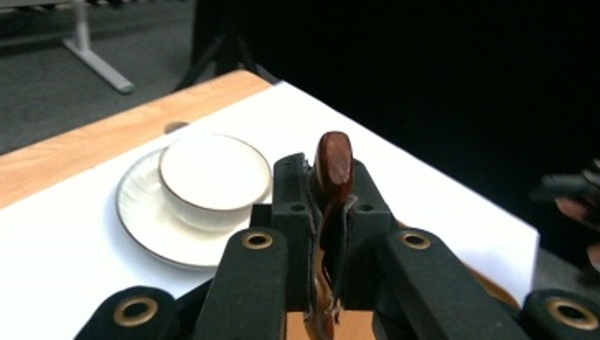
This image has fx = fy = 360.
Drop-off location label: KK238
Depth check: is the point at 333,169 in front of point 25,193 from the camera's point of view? yes
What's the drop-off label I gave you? KK238
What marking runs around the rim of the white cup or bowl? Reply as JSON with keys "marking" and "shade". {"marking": "thin line along the rim", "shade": "brownish"}
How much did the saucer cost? Can't tell the saucer's price from a photo.
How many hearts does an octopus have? Three hearts
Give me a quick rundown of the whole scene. A dark gripper with brass-coloured rings holds a glossy reddish-brown object over a table. A pale cup or bowl sits on a saucer to the left, on a white sheet covering part of the light wood top. The background is mostly black, with part of a hand at the right edge.
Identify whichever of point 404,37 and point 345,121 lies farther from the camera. Point 404,37 is deeper.
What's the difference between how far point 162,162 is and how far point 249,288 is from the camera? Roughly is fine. Around 29 cm deeper.
